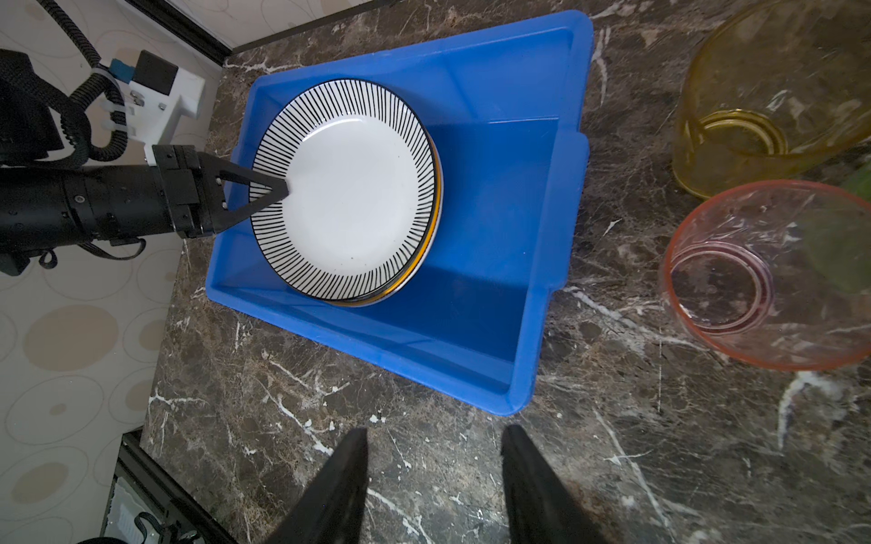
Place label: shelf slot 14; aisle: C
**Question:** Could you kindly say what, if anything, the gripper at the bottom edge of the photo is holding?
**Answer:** Nothing

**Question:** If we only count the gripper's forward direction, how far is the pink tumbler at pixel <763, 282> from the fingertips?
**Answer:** About 117 mm.

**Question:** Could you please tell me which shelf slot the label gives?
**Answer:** The label gives shelf slot 14.

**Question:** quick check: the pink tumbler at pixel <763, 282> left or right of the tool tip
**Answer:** Right.

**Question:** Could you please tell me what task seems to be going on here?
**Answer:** Sorting dishes with robot arms

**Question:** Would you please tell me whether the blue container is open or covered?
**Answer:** The blue container is open at the top.

